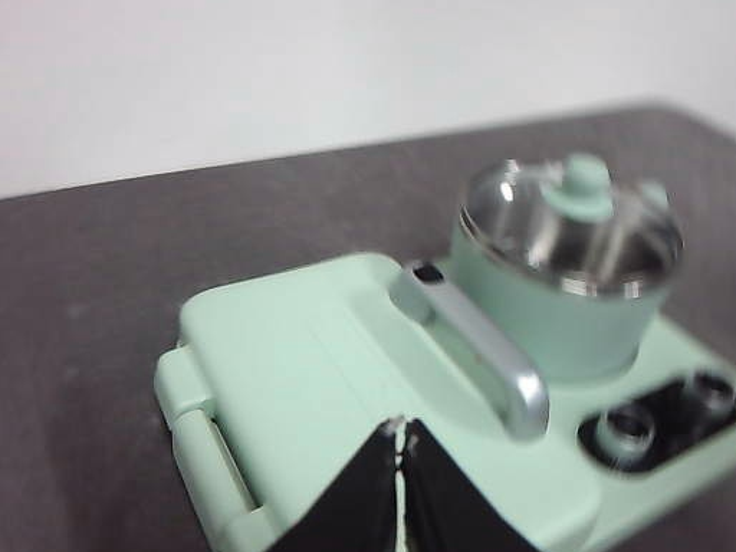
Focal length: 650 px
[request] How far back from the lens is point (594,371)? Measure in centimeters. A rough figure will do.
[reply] 44 centimeters
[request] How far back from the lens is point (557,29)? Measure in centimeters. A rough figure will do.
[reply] 89 centimeters
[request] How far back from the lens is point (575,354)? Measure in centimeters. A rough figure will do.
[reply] 43 centimeters
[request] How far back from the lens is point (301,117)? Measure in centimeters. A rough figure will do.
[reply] 78 centimeters
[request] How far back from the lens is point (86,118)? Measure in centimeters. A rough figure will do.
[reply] 66 centimeters
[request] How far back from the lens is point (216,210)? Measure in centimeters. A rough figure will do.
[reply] 68 centimeters
